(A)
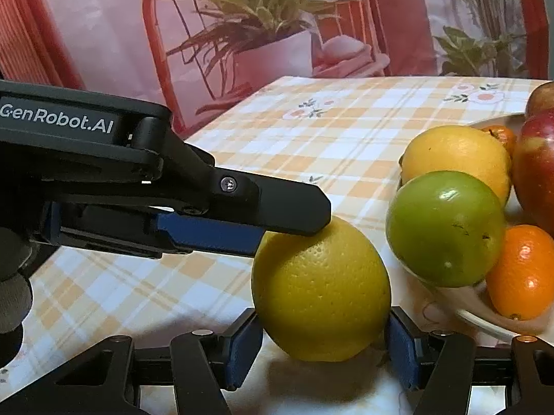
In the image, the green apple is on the right.
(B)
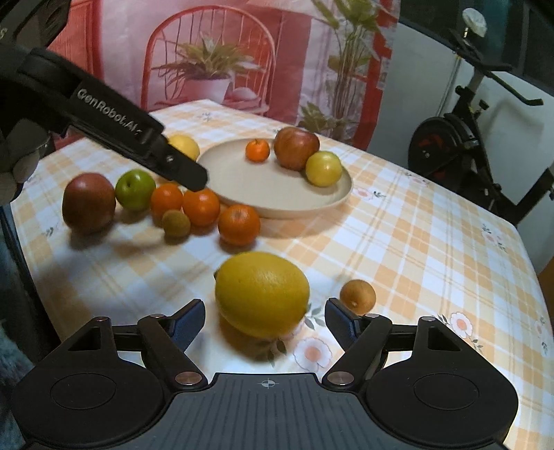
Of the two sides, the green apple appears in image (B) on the left.
